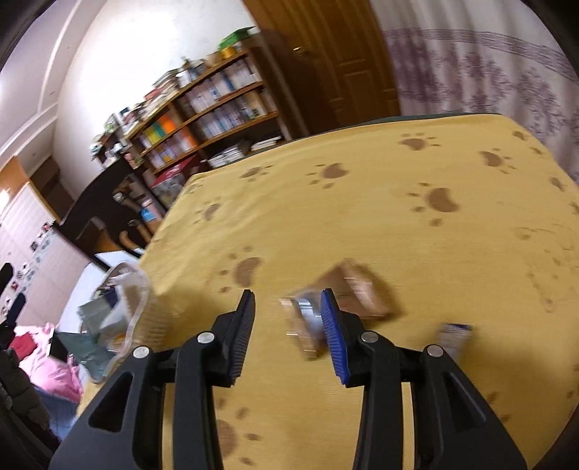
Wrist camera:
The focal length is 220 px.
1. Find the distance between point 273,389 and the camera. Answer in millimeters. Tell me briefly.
Depth: 161mm.
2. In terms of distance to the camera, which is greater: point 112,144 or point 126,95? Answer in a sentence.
Point 112,144 is more distant.
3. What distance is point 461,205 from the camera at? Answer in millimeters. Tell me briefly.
Approximately 194mm.
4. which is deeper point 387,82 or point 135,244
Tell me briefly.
Point 387,82, by depth.
